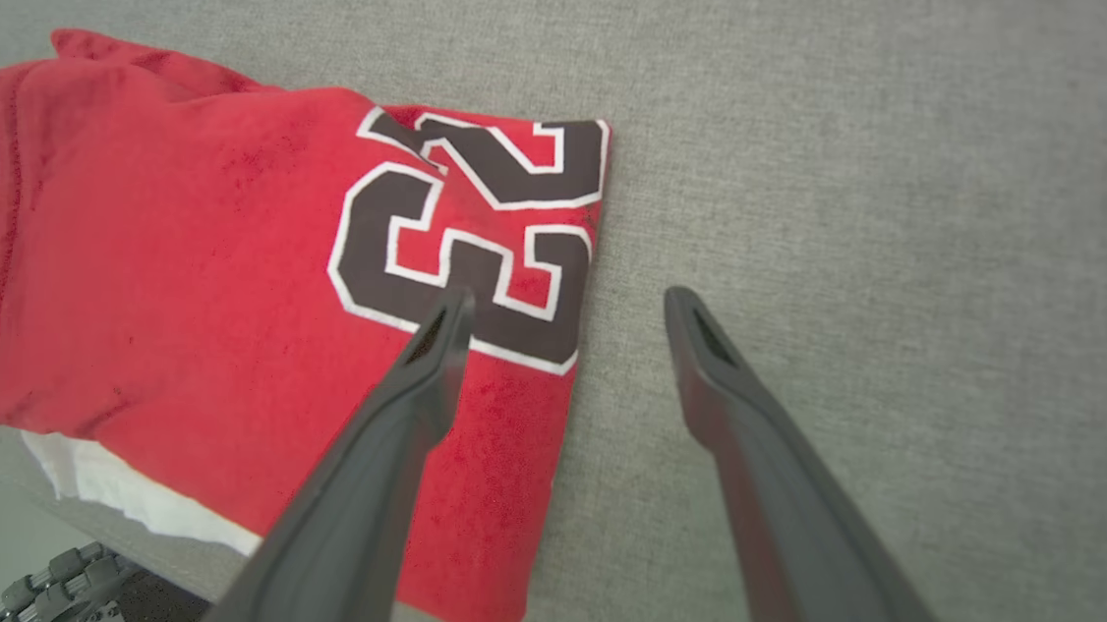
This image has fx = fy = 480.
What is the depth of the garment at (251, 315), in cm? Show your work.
True size ≈ 13.0 cm
Endpoints: (217, 511), (291, 91)
Size in the image = sqrt((291 - 217)^2 + (511 - 91)^2) = 426 px
Depth = focal length * true size / size in the image = 480 * 13.0 / 426 = 14.6 cm
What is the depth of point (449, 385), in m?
0.09
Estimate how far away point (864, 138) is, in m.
0.15
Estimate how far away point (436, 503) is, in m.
0.13
